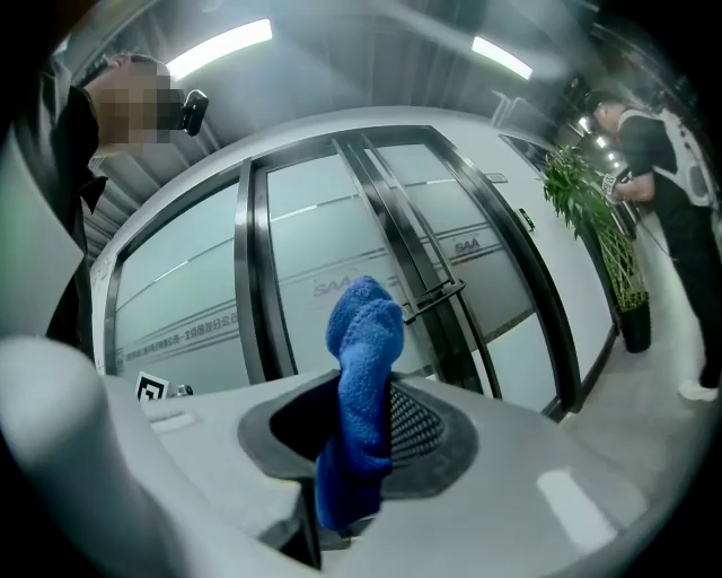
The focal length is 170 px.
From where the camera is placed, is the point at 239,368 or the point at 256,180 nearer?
the point at 239,368

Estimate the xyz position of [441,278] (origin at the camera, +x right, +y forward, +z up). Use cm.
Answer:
(40.9, 83.7, 5.2)

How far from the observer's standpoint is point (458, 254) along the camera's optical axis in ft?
2.94

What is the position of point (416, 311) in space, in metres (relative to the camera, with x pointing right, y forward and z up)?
(0.225, 0.689, -0.095)

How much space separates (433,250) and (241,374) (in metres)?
1.21

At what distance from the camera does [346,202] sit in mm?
994

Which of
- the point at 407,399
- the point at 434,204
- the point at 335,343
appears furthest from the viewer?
the point at 434,204

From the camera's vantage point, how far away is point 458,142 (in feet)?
3.96

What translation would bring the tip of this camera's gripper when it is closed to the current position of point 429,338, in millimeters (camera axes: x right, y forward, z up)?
(282, 559, -154)

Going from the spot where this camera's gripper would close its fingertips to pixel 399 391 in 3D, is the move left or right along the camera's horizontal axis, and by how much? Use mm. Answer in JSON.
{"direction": "right", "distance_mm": 26}

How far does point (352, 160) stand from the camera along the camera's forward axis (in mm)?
1112

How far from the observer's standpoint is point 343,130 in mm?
1147

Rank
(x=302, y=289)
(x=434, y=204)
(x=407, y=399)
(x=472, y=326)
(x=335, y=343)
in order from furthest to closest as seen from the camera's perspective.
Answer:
1. (x=434, y=204)
2. (x=302, y=289)
3. (x=472, y=326)
4. (x=335, y=343)
5. (x=407, y=399)

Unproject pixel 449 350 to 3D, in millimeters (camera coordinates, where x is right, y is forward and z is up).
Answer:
(406, 722, -292)

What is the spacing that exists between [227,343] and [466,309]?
121.1cm

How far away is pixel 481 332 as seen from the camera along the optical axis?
26.30 inches

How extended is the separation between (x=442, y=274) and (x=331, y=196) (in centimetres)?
82.9

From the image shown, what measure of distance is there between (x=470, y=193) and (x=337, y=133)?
1.18m

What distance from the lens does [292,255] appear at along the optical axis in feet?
2.88

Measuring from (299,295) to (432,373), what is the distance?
74.0 cm

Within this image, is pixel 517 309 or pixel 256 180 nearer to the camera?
pixel 517 309

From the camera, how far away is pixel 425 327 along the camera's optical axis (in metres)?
0.68

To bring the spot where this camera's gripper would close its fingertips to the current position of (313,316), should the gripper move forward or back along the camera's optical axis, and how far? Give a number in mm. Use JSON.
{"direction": "forward", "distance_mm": 677}

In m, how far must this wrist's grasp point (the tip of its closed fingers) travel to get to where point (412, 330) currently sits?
0.72

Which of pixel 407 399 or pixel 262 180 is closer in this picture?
pixel 407 399

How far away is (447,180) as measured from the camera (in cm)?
108.8

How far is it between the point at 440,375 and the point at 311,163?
160.5 centimetres
